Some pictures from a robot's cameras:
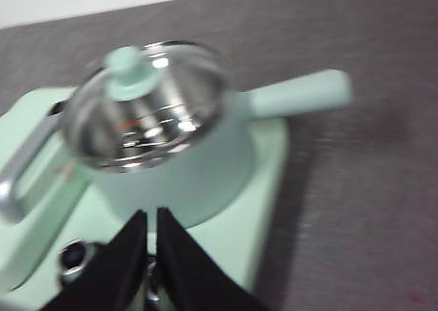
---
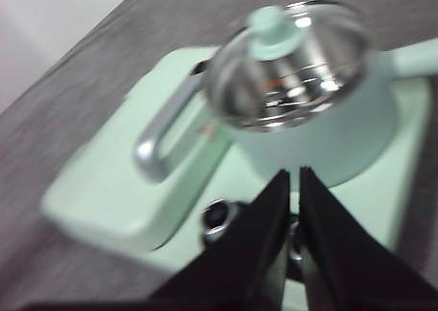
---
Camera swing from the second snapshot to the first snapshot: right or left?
right
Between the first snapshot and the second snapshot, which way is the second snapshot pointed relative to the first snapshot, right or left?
left
